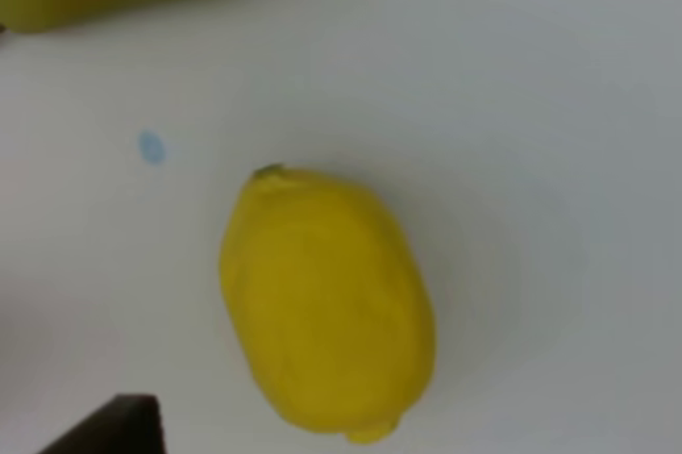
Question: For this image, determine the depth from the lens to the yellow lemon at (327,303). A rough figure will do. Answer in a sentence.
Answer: The yellow lemon at (327,303) sits 9 in from the camera.

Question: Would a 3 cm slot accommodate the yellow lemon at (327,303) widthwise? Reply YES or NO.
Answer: NO

